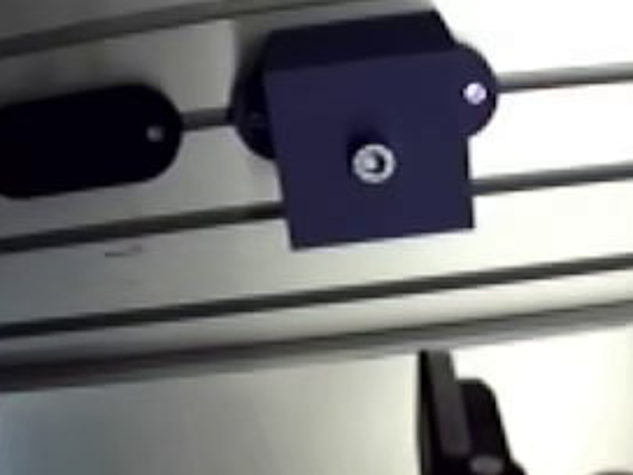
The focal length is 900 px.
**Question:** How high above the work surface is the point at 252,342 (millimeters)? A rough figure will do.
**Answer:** 0

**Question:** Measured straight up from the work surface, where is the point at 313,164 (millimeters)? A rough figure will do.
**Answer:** 71

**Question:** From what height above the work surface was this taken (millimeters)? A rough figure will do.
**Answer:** 390

